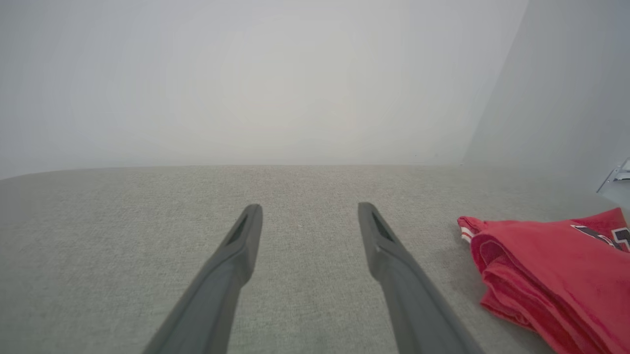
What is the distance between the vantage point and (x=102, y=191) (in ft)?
0.95

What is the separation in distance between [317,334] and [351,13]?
0.52m

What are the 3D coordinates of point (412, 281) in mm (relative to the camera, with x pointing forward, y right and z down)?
(69, 28, 27)

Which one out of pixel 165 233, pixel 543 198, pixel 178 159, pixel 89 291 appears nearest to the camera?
pixel 89 291

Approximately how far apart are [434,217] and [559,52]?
552 mm

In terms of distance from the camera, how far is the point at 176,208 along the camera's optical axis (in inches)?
10.42

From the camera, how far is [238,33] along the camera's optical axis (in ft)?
1.38

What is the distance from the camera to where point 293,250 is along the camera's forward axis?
0.22m

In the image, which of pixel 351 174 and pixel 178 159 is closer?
pixel 351 174

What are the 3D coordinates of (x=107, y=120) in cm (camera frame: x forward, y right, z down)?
(43.4, -38.9, -12.6)

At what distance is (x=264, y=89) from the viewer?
0.48 metres

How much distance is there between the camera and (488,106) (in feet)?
2.10

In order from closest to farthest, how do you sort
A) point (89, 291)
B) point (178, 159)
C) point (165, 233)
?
point (89, 291) → point (165, 233) → point (178, 159)

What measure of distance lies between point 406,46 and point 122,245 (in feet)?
1.93

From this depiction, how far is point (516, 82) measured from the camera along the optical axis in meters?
0.58

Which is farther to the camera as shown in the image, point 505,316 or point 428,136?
point 428,136

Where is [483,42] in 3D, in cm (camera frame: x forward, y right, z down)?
(53.8, 39.0, -34.0)

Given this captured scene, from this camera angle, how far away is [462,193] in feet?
1.15

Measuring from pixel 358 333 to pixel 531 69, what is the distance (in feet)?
2.38

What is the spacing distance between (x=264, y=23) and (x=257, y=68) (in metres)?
0.08

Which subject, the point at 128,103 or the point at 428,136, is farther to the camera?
the point at 428,136

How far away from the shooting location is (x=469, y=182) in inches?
15.30

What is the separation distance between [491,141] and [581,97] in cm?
20.3
